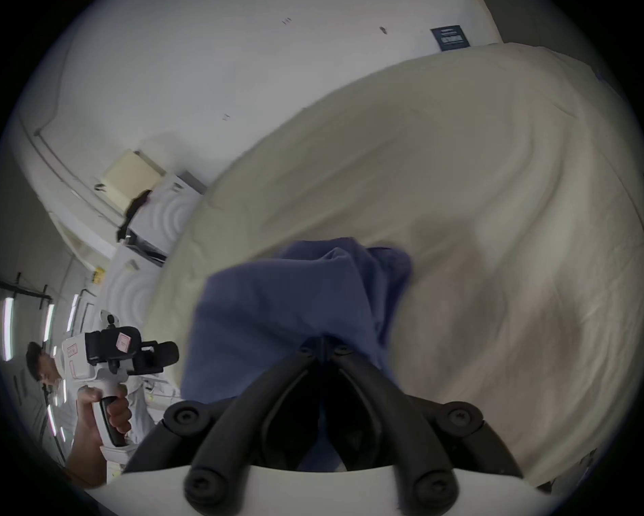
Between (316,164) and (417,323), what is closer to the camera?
(417,323)

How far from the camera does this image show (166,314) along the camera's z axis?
437mm

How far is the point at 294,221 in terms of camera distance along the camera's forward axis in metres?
0.242

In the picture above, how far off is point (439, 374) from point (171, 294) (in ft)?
2.214

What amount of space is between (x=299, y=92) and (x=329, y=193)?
0.931 metres

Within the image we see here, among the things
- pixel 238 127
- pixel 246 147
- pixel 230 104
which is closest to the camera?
pixel 230 104

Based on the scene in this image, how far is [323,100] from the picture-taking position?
62.3 centimetres

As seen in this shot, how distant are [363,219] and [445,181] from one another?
0.086m

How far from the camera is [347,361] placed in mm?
79

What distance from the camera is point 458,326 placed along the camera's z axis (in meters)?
0.091

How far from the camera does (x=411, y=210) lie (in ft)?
0.494

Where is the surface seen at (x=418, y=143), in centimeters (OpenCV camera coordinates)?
(11.4, -13.6, 18.3)

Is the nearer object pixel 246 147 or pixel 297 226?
pixel 297 226

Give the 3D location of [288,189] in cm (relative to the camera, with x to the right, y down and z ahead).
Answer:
(-5.5, -11.2, 30.0)

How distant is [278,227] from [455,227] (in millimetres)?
212

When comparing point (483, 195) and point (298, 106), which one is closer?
point (483, 195)

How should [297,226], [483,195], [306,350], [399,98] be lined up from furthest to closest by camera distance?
[399,98] → [297,226] → [483,195] → [306,350]

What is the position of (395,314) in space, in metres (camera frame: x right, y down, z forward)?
(0.048, 0.038, 0.118)

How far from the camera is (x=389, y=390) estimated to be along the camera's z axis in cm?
5.7

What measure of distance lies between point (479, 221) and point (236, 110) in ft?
4.110

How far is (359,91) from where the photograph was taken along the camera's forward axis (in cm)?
43.2

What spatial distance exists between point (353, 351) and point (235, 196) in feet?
1.746

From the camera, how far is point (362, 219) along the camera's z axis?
0.178 m
